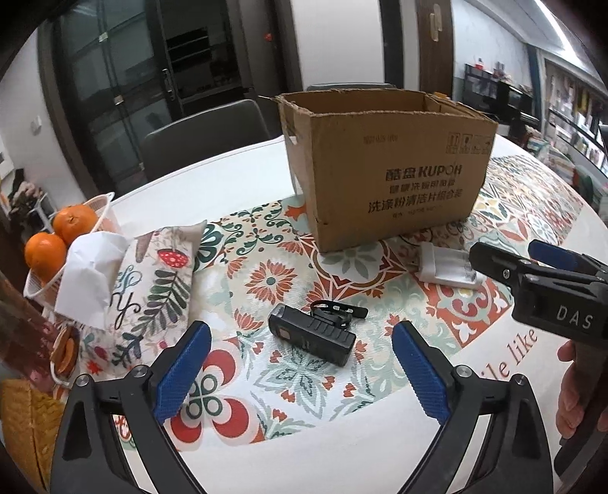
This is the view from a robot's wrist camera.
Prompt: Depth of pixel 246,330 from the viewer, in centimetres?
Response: 20.6

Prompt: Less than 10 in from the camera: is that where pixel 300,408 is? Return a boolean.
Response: true

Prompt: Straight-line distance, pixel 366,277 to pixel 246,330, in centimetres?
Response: 12.8

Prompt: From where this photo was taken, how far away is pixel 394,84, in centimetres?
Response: 228.8

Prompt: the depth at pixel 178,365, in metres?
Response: 0.076

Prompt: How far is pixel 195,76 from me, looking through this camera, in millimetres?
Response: 2200

